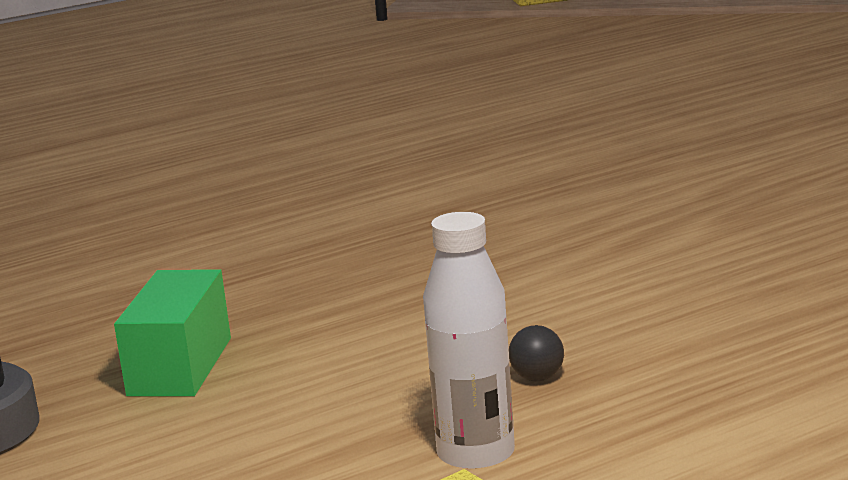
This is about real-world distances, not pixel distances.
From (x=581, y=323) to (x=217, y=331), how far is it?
25.3cm

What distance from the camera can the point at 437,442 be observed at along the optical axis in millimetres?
894

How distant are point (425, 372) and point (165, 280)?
0.194 metres

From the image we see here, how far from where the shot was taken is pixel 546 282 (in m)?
1.125

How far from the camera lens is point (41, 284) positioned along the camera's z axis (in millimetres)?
1202

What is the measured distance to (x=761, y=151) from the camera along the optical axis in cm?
135.9

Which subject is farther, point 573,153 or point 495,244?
point 573,153

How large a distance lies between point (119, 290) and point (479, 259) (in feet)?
1.396

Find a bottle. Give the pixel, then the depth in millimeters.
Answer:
[467,346], 853 millimeters

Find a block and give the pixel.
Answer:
(173,333)

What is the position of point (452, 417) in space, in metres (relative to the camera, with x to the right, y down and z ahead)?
(0.016, 0.102, 0.873)

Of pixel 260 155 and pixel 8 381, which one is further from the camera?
pixel 260 155

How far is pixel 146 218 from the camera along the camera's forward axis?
1.325m

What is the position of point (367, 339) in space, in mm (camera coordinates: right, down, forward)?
(-39, 70, 1058)

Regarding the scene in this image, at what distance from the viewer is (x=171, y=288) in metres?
1.031

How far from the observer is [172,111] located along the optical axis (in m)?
1.634

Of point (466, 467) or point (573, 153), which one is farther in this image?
point (573, 153)

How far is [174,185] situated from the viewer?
1.403 metres

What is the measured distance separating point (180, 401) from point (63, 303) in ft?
0.702
